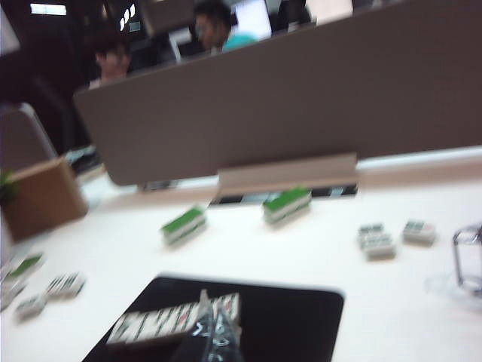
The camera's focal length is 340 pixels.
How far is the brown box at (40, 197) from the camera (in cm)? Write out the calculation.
Physical size ≈ 18.9 cm
Opposite edges: (29, 166), (51, 227)
Apparent size = √((51 - 29)² + (227 - 166)²) = 65 px
Distance from the camera = focal length · physical size / apparent size = 340 · 18.9 / 65 = 98.9 cm
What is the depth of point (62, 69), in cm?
184.4
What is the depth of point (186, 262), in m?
0.688
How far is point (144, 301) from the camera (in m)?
0.612
